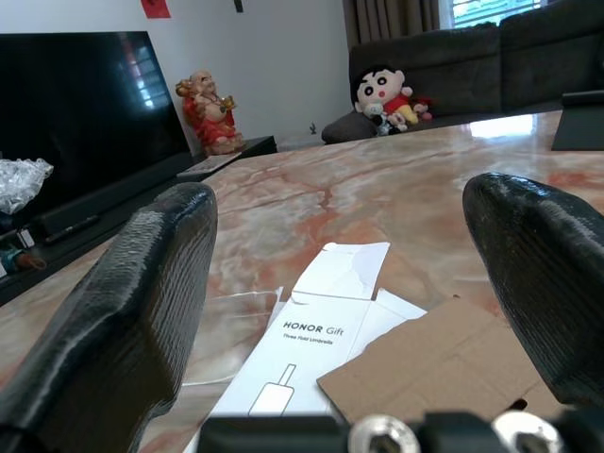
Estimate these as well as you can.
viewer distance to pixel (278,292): 33.5 cm
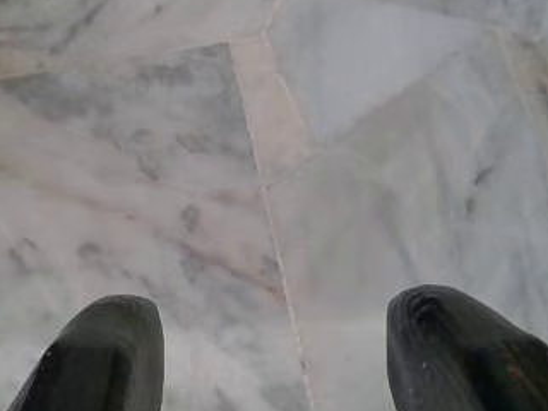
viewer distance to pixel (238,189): 77.6 cm
